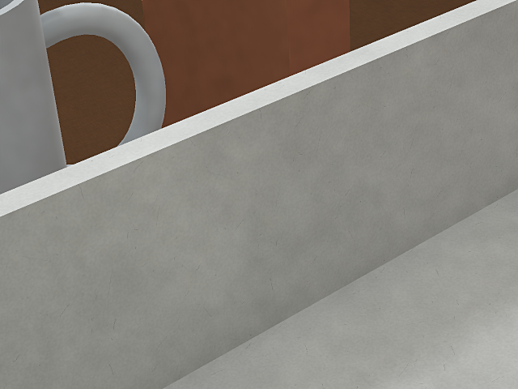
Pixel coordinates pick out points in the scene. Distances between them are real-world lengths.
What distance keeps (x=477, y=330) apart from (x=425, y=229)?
1.89 inches

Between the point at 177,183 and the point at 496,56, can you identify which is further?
the point at 496,56

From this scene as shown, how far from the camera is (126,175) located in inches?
10.03

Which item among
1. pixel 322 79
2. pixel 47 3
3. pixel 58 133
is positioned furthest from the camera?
pixel 47 3

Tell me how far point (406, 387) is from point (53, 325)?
97mm

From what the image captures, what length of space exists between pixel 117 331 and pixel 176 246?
2.7 centimetres

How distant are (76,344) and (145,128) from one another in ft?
0.339

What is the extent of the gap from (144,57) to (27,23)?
46mm

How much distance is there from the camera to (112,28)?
1.076 ft

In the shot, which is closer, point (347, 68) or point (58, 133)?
point (347, 68)

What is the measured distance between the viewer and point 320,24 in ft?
4.243

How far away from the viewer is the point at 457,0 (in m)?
2.877

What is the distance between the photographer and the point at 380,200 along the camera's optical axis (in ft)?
1.056

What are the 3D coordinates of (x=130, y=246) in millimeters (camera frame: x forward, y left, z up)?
(264, 32, -13)

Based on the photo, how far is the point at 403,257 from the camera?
1.109ft

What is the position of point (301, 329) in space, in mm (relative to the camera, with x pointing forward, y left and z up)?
(310, -12, -40)

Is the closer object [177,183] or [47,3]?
[177,183]

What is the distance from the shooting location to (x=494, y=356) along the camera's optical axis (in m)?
0.295

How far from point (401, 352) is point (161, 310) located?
70 mm

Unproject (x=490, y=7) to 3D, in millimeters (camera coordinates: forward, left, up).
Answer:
(324, -71, 57)

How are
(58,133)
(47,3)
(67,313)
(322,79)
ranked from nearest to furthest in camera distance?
(67,313) < (322,79) < (58,133) < (47,3)

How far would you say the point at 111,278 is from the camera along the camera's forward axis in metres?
0.264

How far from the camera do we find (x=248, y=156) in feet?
0.915
